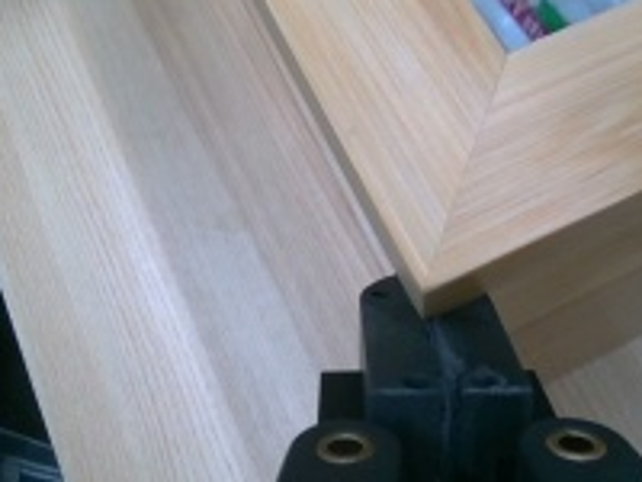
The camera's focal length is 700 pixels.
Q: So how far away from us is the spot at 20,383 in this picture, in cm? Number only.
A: 28.0
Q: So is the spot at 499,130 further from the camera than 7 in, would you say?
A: no
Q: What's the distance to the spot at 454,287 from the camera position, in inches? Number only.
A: 3.4
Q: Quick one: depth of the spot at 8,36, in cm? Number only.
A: 27.5
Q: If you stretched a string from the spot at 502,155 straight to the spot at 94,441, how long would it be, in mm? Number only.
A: 166
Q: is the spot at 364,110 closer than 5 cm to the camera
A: no
